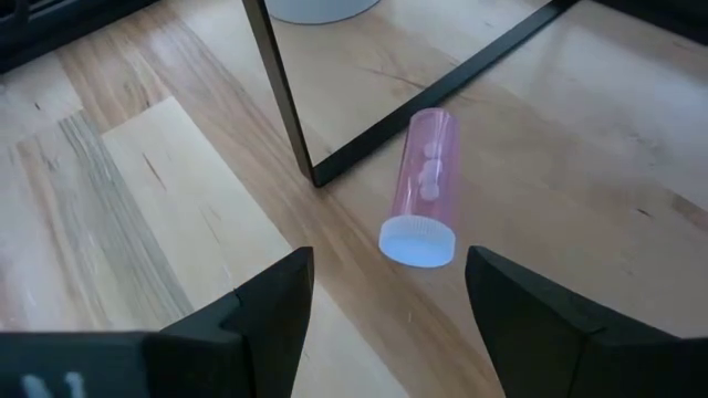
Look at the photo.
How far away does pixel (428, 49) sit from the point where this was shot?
20.4 centimetres
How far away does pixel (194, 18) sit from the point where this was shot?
24.2 centimetres
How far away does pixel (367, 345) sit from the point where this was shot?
12.5 centimetres
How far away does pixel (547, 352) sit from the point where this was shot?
6.8 centimetres
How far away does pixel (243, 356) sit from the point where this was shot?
5.7 centimetres
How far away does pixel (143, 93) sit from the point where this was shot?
20.6 centimetres
